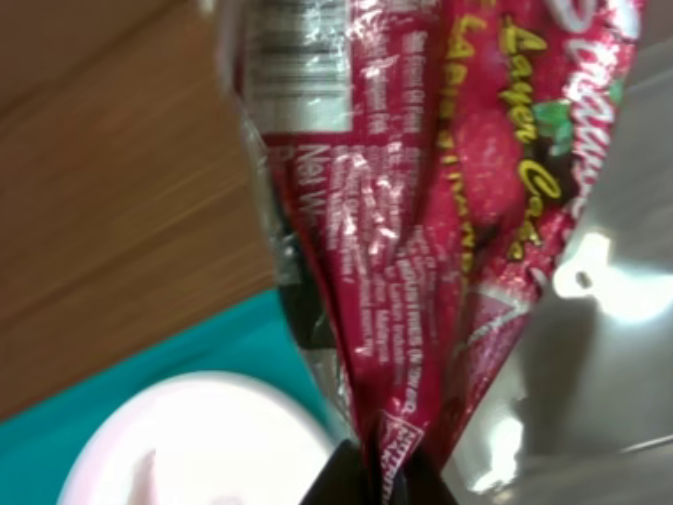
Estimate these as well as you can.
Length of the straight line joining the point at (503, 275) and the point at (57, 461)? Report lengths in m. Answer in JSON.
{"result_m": 0.372}
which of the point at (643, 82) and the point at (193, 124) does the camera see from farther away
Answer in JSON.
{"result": "point at (193, 124)"}
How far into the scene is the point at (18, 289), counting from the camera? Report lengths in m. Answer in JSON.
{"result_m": 0.425}
